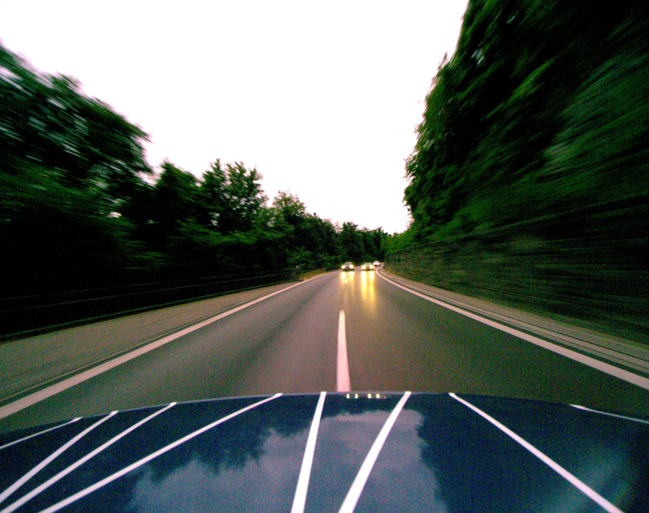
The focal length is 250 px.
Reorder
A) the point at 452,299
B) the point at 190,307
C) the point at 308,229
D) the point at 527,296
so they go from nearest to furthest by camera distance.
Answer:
the point at 527,296 < the point at 452,299 < the point at 190,307 < the point at 308,229

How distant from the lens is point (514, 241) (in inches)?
288

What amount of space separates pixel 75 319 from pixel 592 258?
15607 millimetres

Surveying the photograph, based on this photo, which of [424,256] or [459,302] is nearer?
[459,302]

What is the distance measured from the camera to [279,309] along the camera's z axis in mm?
9199

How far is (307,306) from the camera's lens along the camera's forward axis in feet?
31.9

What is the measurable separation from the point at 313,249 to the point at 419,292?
45.8 meters

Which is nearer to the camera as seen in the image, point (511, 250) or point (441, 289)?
point (511, 250)

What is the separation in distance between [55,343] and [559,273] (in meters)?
13.1

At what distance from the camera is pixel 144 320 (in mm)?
9421

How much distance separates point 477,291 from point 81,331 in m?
14.0

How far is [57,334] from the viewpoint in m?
8.30

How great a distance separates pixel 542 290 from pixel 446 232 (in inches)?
589

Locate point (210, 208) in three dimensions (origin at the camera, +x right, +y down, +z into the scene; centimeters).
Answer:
(-1528, -633, 3370)

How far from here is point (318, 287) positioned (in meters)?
17.5

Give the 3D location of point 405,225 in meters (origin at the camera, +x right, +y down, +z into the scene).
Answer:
(16.39, -6.33, 51.41)

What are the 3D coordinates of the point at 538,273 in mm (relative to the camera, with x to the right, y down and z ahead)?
(5430, 427, 6363)

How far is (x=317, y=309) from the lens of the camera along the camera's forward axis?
29.4 feet

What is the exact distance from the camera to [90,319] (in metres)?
9.83

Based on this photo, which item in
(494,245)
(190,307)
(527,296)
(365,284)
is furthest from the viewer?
(365,284)

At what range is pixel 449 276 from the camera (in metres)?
11.7

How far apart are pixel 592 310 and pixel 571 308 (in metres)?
0.44

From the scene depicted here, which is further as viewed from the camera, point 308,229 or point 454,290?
point 308,229
